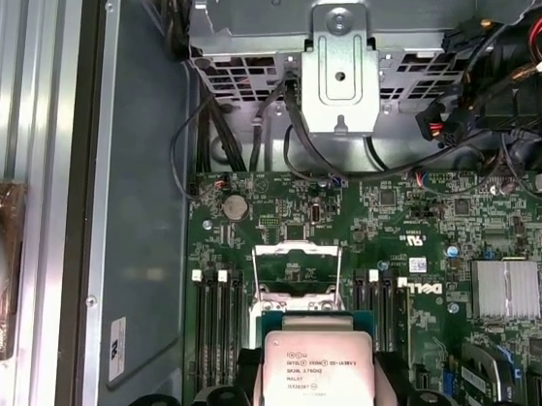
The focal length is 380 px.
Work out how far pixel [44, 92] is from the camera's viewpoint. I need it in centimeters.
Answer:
I'd estimate 35.9 cm.
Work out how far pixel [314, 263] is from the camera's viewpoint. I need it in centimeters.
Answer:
I'd estimate 30.7 cm.
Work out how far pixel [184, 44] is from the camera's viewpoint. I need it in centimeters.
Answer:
I'd estimate 26.3 cm.
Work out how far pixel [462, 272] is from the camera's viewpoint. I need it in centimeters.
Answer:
I'd estimate 29.6 cm.
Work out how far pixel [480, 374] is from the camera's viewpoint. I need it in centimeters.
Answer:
I'd estimate 24.1 cm.
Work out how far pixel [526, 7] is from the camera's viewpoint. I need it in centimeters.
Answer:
I'd estimate 18.9 cm.
